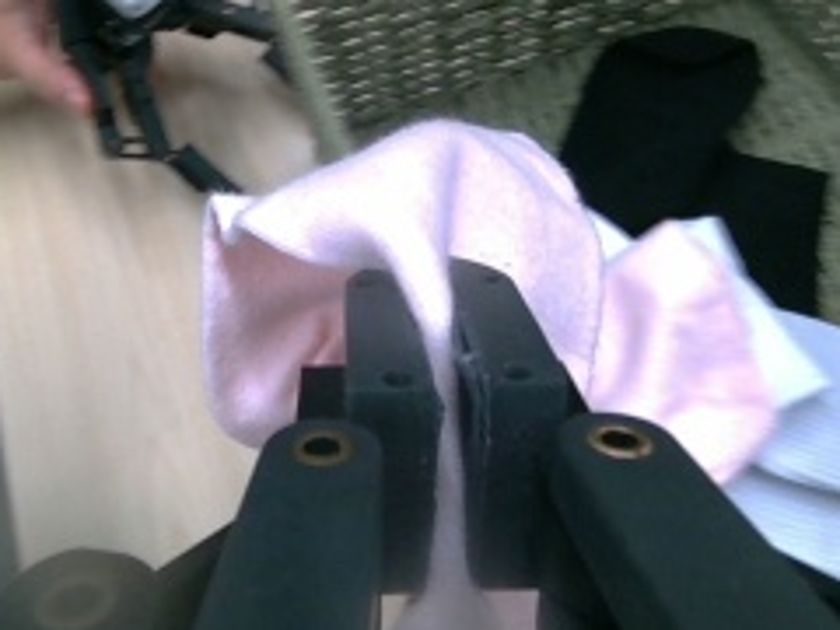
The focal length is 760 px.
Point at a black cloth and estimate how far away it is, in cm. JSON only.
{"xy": [659, 166], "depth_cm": 33.8}
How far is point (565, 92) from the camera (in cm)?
39.0
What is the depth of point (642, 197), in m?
0.334
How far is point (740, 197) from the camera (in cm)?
34.3
